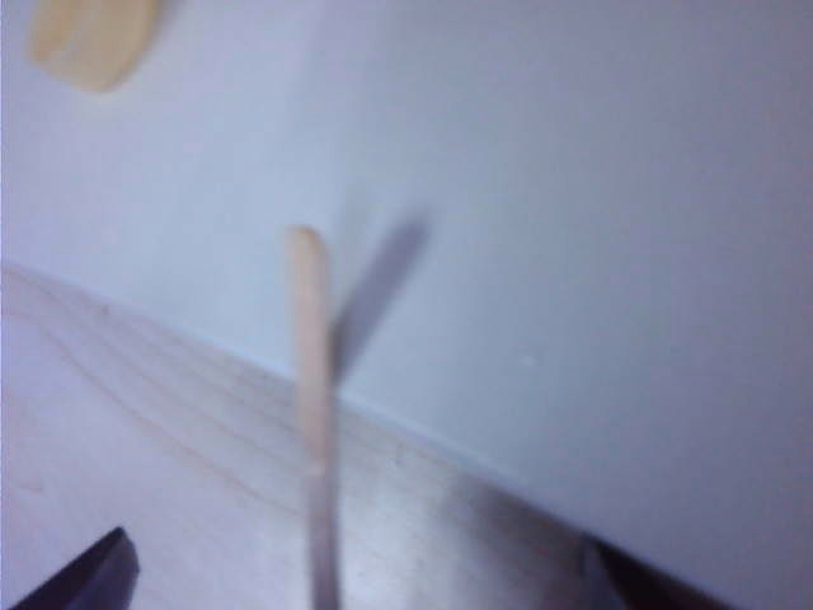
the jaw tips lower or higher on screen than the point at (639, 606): Higher.
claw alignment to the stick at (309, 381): Left 0.2 inches, up 1.3 inches.
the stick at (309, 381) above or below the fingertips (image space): Above.
